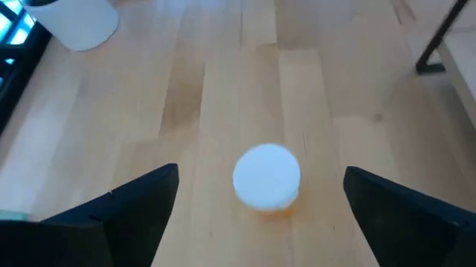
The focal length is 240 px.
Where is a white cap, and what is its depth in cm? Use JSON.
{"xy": [266, 173], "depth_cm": 15.7}
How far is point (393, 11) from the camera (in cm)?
28.8
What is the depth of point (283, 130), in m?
0.246
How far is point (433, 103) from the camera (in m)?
0.227
